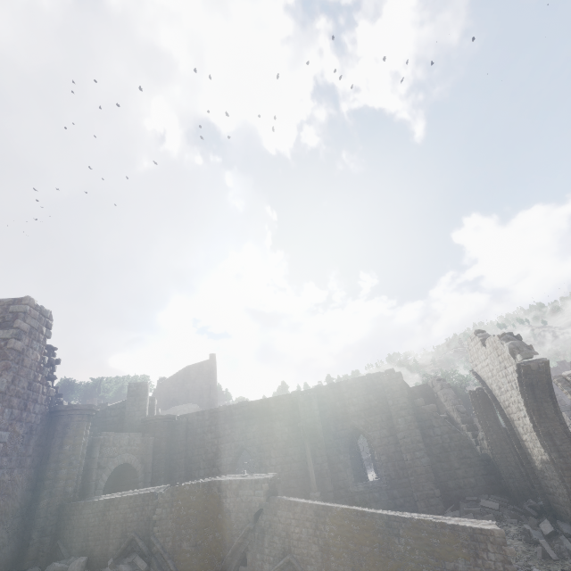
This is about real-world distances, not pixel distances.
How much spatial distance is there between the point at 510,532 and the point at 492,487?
13.7ft

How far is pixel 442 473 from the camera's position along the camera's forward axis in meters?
15.5

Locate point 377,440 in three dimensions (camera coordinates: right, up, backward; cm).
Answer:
(550, -923, -1702)

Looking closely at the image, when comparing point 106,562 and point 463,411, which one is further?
point 463,411

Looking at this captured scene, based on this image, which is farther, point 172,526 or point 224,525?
point 172,526

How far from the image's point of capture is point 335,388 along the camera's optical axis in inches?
744

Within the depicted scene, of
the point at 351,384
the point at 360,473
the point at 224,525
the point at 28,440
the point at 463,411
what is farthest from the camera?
the point at 360,473

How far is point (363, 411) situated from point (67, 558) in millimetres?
15244

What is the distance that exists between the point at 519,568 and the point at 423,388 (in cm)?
1908

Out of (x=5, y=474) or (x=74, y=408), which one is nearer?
(x=5, y=474)

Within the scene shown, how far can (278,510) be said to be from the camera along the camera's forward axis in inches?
346

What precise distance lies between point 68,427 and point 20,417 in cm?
226

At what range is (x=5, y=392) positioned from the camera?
11.2 m

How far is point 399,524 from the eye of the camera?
769cm

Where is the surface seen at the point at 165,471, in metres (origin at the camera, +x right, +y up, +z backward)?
(-7.95, -12.32, -18.91)

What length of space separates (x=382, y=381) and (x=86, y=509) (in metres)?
16.0

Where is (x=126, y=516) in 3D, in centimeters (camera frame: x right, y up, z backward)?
(-607, -878, -1088)

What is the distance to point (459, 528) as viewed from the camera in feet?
23.8

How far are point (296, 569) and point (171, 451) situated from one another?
14799 millimetres

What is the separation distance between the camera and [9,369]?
11.4 metres

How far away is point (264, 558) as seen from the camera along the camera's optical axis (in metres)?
8.41

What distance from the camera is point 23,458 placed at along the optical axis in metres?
11.8

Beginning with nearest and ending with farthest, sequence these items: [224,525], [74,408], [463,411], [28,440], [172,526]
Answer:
[224,525], [172,526], [28,440], [74,408], [463,411]
